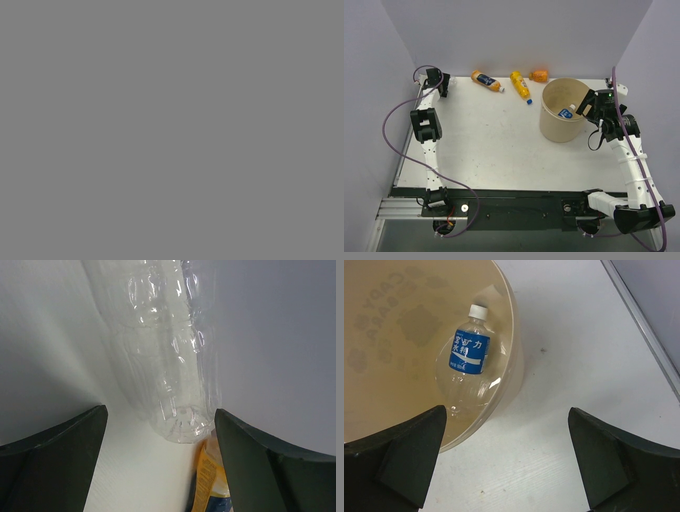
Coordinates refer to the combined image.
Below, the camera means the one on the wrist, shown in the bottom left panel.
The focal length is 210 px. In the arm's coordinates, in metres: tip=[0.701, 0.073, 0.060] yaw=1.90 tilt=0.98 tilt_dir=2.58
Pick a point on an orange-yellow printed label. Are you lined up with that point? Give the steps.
Orange-yellow printed label: at (210, 480)
Where the gripper would land if it went straight down: (130, 399)
Error right in the image ~ 0.095 m
Error up in the image ~ -0.133 m
Image right, in the arm's axes = (cos(yaw), sin(yaw)) = (cos(1.90), sin(1.90)) = (-0.323, 0.946)
Image up, in the arm's axes = (-sin(yaw), cos(yaw)) = (-0.946, -0.323)
Move = error right * image right + error up * image up = 0.095 * (-0.323, 0.946) + (-0.133) * (-0.946, -0.323) = (0.095, 0.133) m
New position = tip + move = (0.701, 0.073) + (0.095, 0.133) = (0.796, 0.206) m
Distance to move = sqrt(0.095**2 + 0.133**2) = 0.163 m
Lined up (within 0.02 m)? 0.163 >= 0.02, so no
